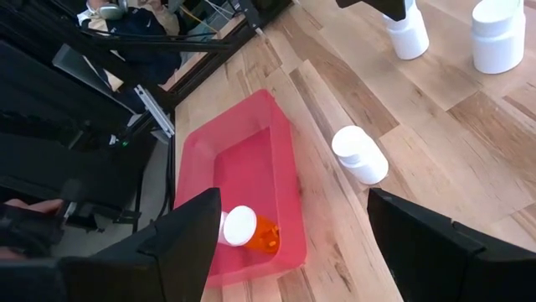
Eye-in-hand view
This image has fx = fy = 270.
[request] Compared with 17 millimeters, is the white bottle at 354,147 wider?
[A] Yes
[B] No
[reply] [A]
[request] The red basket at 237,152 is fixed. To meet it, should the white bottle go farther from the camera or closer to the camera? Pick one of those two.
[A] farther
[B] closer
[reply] [A]
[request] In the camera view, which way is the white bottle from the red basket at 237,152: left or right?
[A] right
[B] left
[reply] [A]
